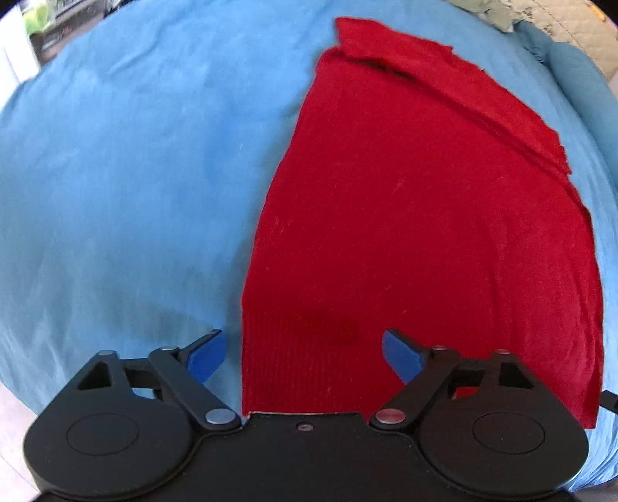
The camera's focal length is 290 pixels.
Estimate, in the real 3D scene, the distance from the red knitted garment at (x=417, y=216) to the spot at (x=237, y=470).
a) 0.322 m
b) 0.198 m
b
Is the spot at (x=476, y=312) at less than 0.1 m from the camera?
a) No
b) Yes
a
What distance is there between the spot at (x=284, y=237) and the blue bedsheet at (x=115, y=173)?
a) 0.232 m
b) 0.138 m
b
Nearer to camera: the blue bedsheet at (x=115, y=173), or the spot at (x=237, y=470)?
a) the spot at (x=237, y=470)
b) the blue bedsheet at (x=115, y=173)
a
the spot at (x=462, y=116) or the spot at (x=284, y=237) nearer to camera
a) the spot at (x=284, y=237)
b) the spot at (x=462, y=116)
a
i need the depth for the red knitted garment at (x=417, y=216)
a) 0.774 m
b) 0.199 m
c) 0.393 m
b
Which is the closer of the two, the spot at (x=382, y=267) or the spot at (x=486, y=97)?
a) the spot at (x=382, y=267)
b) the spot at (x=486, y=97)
a
